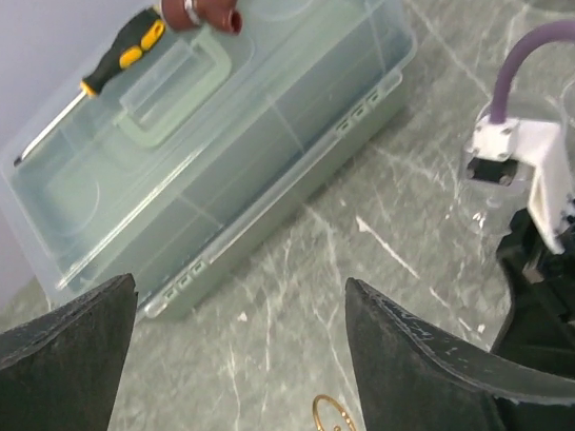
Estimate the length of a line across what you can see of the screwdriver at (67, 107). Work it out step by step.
Real size ≈ 19.8 cm
Edges: (14, 161), (161, 14)
Size in pixels = √((161 − 14)² + (161 − 14)²) = 208 px
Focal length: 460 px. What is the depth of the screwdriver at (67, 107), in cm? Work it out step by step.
Distance from the camera = focal length × real size ÷ size in pixels = 460 × 19.8 ÷ 208 = 43.8 cm
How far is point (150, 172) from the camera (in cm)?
38.9
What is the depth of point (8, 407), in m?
0.076
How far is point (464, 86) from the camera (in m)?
0.528
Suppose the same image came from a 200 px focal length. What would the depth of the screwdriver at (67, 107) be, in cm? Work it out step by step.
Distance from the camera = focal length × real size ÷ size in pixels = 200 × 19.8 ÷ 208 = 19.0 cm
